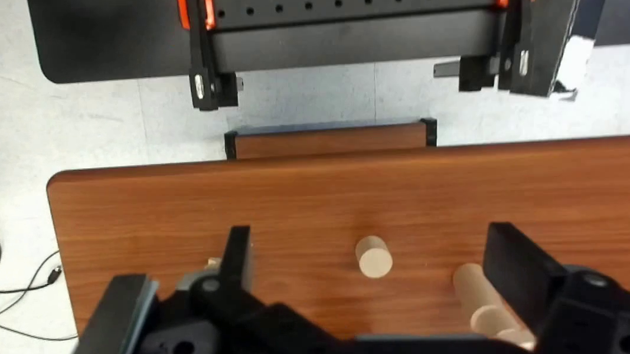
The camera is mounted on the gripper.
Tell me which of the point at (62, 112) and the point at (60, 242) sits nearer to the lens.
point at (60, 242)
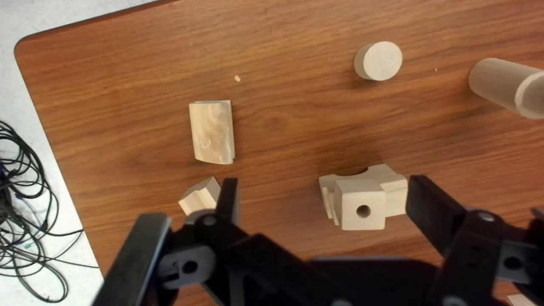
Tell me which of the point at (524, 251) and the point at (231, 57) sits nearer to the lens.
point at (524, 251)
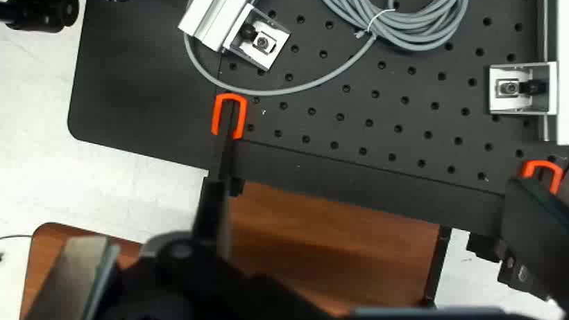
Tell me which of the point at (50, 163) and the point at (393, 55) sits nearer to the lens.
point at (393, 55)
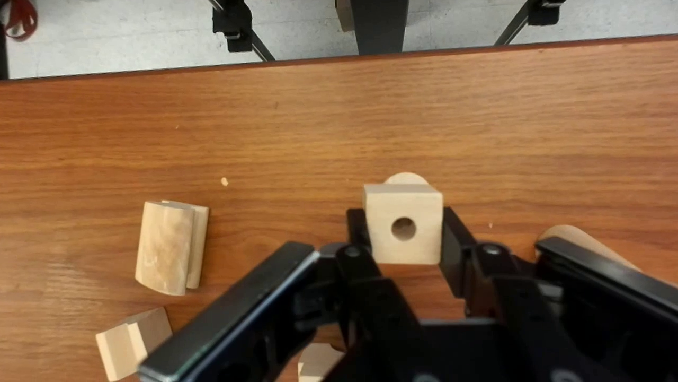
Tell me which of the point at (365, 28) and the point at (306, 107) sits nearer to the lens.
point at (306, 107)
